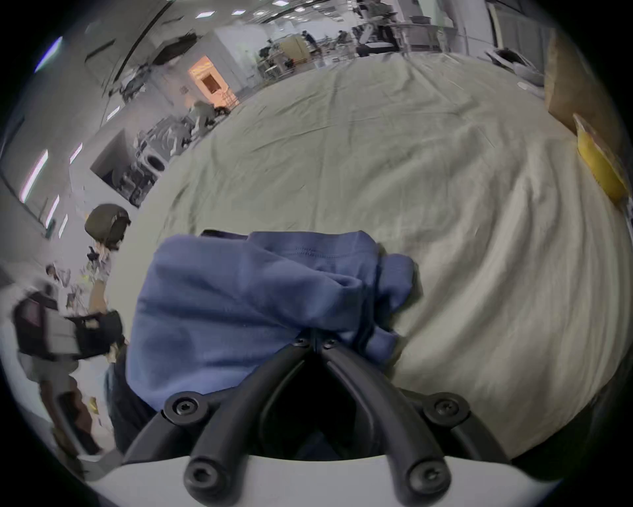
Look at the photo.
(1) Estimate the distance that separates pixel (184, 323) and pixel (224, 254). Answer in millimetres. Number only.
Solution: 60
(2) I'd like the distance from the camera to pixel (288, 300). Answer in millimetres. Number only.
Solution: 94
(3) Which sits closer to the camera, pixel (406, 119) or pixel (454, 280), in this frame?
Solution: pixel (454, 280)
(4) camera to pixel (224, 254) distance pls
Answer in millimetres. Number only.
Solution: 107
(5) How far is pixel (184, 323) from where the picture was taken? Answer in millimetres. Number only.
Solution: 105
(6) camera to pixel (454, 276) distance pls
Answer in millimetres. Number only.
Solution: 93
